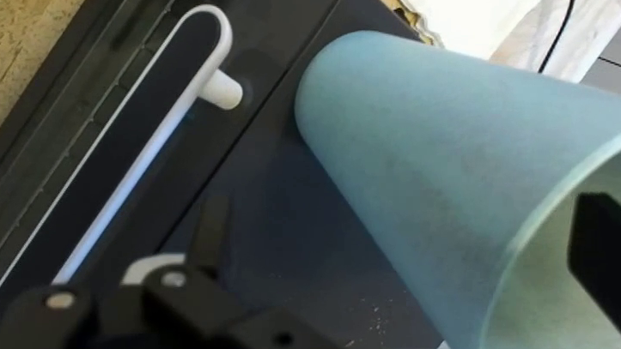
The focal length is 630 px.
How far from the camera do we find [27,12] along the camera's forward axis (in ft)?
1.243

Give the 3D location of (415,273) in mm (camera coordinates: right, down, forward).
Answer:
(29, 28, 180)

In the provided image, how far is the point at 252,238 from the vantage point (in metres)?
0.274

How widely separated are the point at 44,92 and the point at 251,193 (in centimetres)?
17.5

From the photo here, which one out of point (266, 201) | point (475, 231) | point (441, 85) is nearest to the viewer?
point (475, 231)

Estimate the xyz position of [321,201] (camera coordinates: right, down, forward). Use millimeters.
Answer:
(5, 12, 284)

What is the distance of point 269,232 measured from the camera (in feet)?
0.908

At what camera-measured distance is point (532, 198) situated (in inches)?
5.68

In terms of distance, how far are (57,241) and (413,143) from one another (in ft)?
0.453

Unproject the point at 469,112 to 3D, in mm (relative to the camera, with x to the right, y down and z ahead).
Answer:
(44, -17, 174)

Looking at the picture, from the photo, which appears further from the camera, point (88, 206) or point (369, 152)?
point (88, 206)

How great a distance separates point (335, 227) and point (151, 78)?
0.372 ft

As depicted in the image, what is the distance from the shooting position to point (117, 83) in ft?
1.099

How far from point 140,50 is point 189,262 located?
0.773 feet

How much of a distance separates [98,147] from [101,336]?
0.451ft

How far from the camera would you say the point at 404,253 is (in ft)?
0.602

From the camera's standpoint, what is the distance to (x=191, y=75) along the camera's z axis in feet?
0.737

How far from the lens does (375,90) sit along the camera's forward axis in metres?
0.208

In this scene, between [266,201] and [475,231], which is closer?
[475,231]

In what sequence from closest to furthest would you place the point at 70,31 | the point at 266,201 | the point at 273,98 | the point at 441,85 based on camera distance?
the point at 441,85 → the point at 273,98 → the point at 266,201 → the point at 70,31

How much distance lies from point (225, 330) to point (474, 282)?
7.9cm

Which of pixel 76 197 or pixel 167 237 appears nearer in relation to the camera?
pixel 76 197

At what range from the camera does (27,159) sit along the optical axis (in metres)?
0.357
